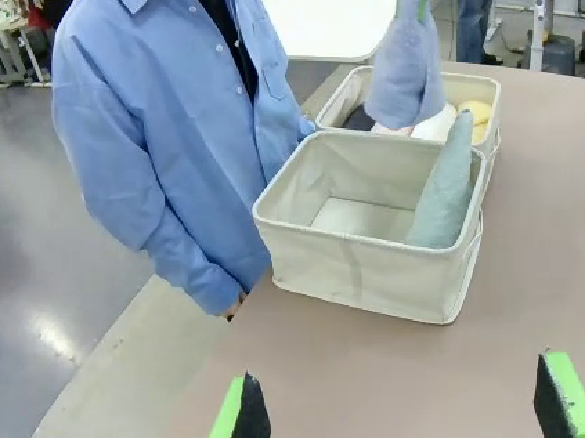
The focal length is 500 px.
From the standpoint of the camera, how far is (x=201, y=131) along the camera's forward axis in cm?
66.3

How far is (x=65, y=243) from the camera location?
243.7 cm

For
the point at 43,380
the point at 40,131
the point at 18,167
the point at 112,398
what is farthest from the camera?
the point at 40,131

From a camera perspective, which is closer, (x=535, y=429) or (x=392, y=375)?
(x=535, y=429)

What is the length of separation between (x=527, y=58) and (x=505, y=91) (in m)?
2.255

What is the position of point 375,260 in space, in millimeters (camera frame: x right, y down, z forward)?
(101, 51, 603)

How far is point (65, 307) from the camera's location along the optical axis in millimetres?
2091

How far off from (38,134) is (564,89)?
3.626m

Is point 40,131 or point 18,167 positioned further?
point 40,131

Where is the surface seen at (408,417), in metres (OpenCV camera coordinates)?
(0.134, 0.237, 0.550)

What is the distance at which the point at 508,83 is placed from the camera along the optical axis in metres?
1.076

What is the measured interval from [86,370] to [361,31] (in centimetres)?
158.3

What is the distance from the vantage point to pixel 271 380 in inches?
24.70

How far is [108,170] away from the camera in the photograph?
626 mm

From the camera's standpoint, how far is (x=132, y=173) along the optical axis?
0.643m

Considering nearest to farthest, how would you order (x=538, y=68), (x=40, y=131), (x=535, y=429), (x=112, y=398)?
(x=535, y=429) → (x=112, y=398) → (x=538, y=68) → (x=40, y=131)

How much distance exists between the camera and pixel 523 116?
96.4 centimetres

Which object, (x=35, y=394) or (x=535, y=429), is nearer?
(x=535, y=429)

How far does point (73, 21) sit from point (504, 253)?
68.6 centimetres

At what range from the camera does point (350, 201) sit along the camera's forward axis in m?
0.852

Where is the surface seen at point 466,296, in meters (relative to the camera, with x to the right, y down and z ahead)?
(0.242, 0.108, 0.663)

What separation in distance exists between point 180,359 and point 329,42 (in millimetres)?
1201

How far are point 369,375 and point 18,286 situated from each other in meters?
2.234
